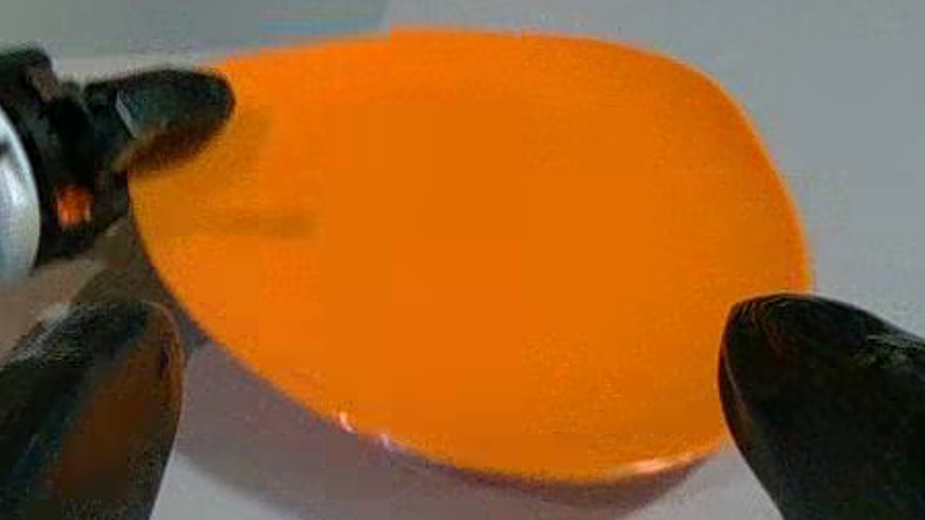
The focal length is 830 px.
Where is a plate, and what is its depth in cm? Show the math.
Position in the image: (453, 249)
Endpoints: (136, 221), (810, 282)
Size in the image = √((810 - 136)² + (282 - 221)²) = 677 px
True size ≈ 20.2 cm
Distance = focal length × true size / size in the image = 830 × 20.2 / 677 = 24.8 cm
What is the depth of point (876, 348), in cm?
7.7
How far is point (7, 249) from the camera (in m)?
0.22
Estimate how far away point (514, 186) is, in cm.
28.9
